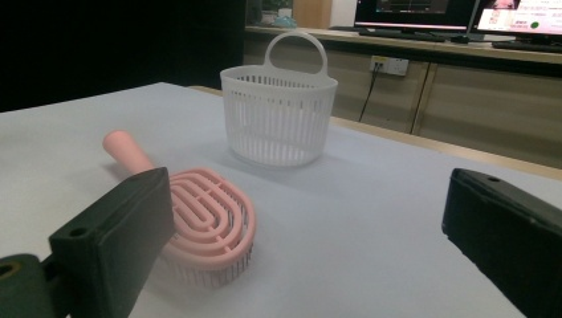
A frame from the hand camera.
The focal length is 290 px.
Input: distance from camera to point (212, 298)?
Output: That's 7 in.
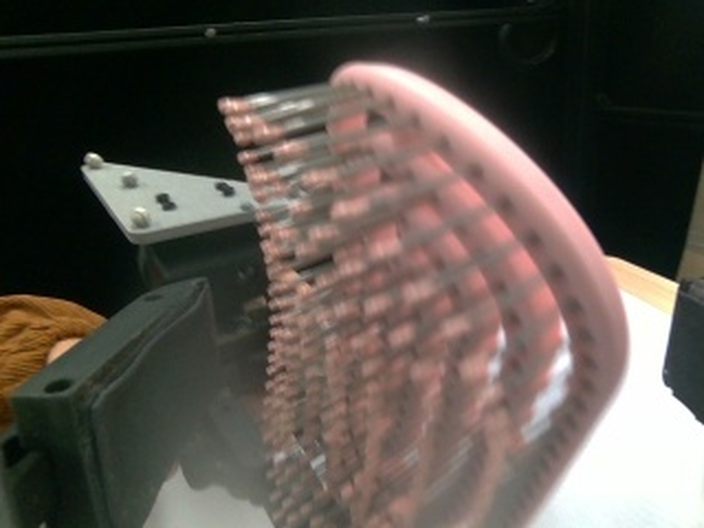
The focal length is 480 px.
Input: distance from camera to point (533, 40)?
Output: That's 56 in.
